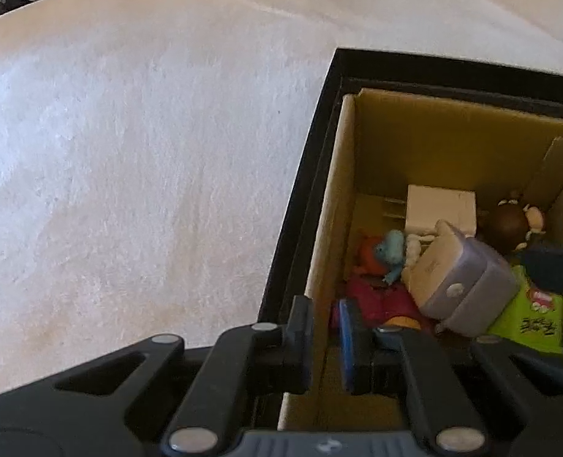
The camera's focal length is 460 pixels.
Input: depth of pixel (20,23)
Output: approximately 53.1 centimetres
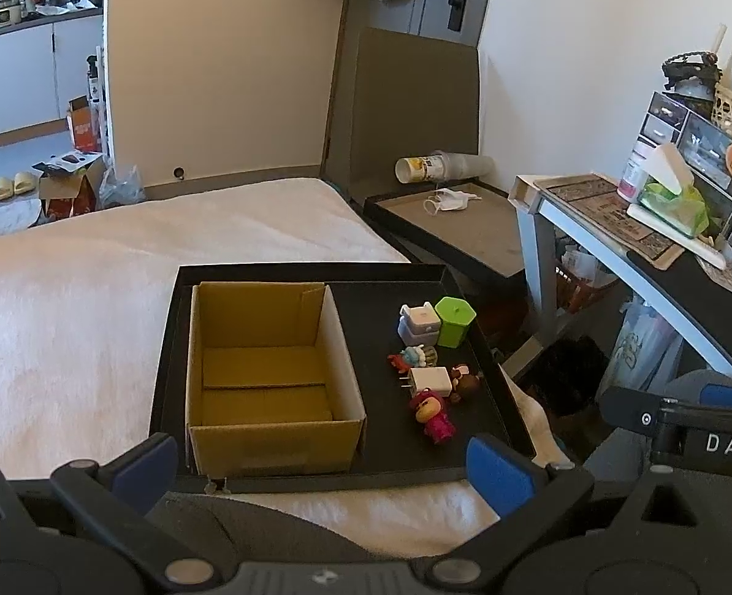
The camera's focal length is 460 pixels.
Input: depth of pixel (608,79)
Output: approximately 82.2 centimetres
